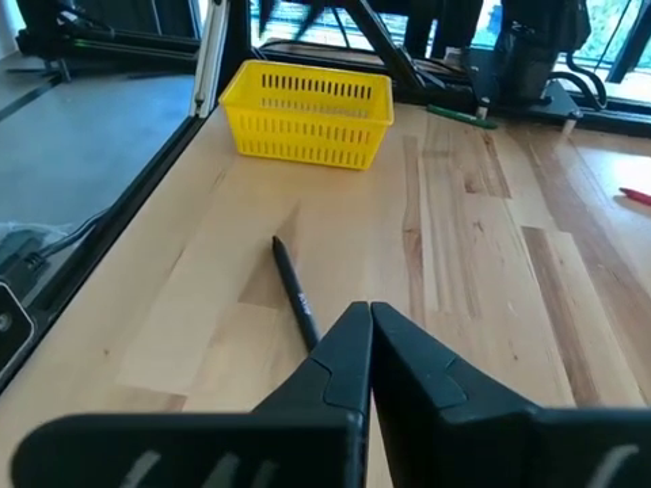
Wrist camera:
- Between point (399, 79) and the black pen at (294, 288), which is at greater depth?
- Point (399, 79) is further away.
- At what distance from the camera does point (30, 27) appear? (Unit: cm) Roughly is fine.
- Somewhere near 55 centimeters.
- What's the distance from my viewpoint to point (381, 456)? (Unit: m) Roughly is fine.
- Estimated at 0.22 meters.
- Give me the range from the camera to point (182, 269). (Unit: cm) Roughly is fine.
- 31 centimeters.
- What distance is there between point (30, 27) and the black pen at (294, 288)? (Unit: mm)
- Somewhere around 525 millimeters.
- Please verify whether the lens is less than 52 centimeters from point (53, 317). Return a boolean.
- true
